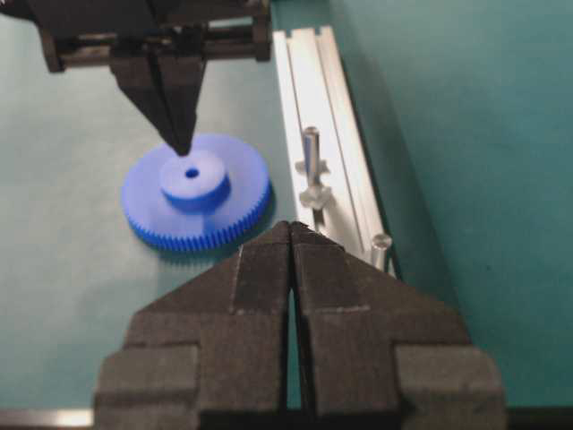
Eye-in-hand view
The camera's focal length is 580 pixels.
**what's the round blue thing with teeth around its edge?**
it's a blue plastic gear with a raised hub in the middle.

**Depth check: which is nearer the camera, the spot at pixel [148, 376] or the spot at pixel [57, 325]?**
the spot at pixel [148, 376]

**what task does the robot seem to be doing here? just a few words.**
assembling parts onto metal pegs

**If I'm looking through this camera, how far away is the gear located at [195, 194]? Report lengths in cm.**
about 45.9 cm

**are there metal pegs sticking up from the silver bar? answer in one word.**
yes

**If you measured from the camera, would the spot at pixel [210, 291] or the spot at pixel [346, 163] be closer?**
the spot at pixel [210, 291]

